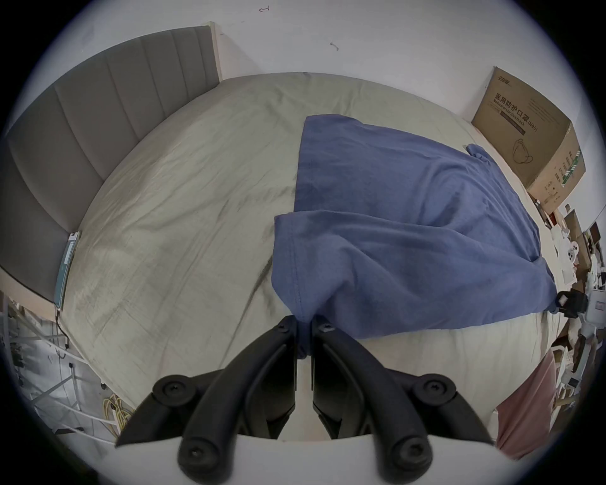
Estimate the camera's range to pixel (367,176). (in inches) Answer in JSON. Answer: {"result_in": 8}
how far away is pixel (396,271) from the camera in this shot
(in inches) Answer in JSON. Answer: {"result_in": 6}
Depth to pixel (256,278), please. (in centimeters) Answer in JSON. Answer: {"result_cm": 15}
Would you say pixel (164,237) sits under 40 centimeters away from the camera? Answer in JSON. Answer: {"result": true}
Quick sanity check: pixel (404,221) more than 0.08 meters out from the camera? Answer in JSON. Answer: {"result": true}
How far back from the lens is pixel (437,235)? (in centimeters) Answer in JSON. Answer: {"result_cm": 16}
